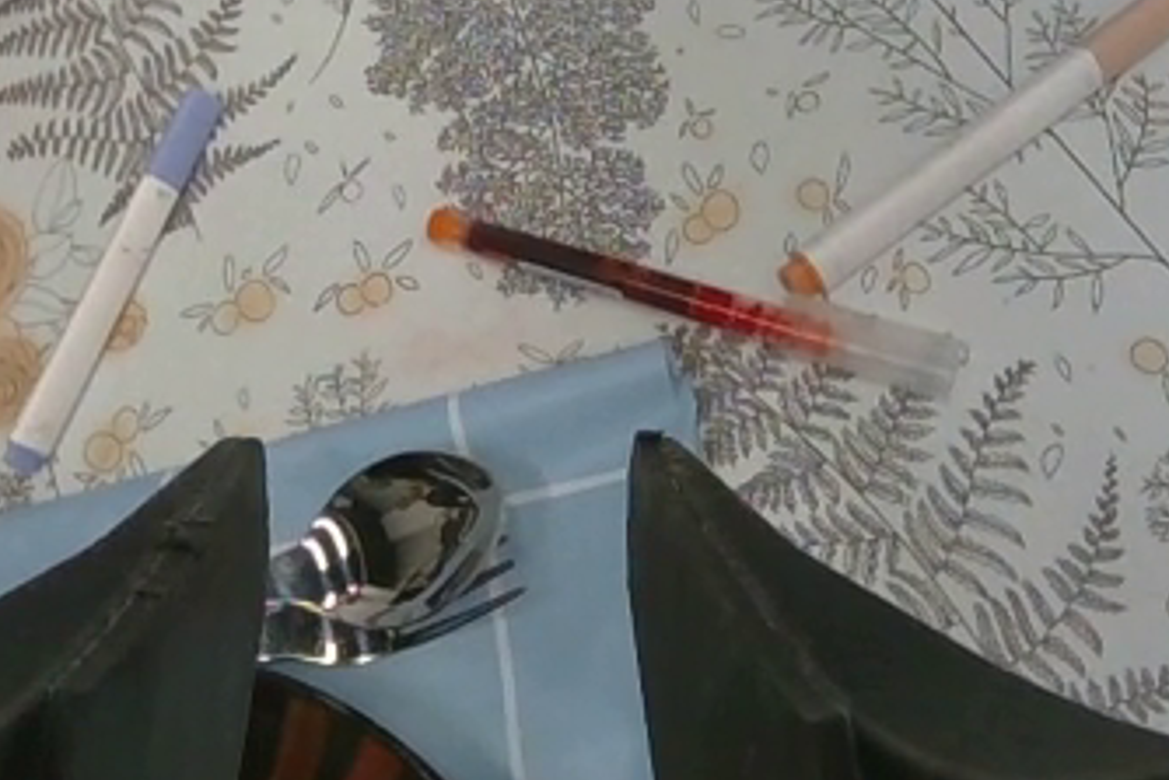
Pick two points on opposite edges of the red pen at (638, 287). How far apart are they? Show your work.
Physical size ≈ 14.0 cm
Edges: (428, 233), (957, 370)
Size in the image = √((957 − 428)² + (370 − 233)²) = 546 px
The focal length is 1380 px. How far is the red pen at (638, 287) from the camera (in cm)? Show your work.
Distance = focal length × physical size / size in the image = 1380 × 14.0 / 546 = 35.4 cm
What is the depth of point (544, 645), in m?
0.333
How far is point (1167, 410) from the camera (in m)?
0.315
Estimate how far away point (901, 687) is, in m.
0.081
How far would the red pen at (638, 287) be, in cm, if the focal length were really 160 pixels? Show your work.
Distance = focal length × physical size / size in the image = 160 × 14.0 / 546 = 4.1 cm
